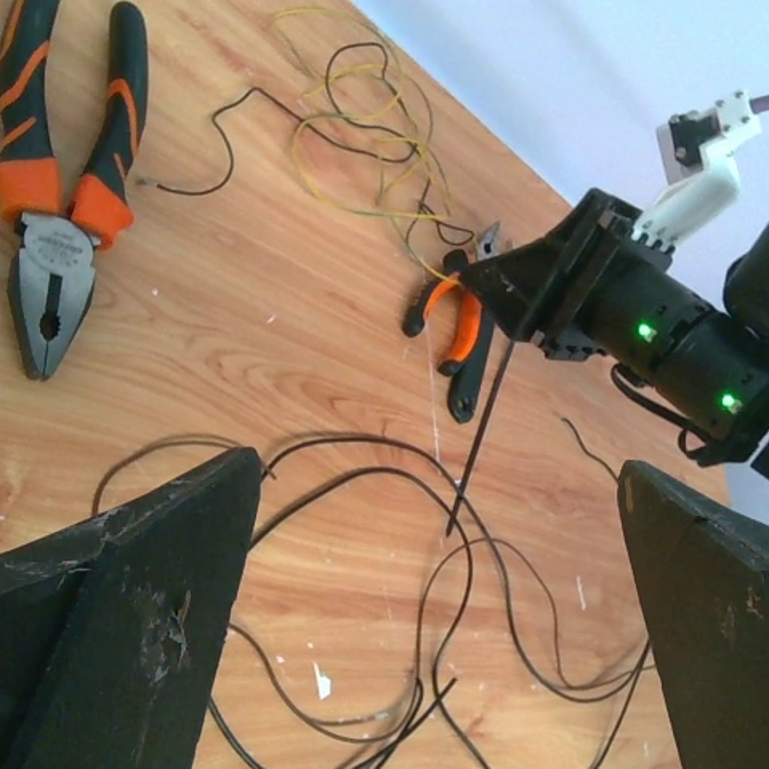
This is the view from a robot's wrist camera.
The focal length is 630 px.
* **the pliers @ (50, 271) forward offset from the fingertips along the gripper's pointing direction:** 11 cm
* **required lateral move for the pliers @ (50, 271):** Left
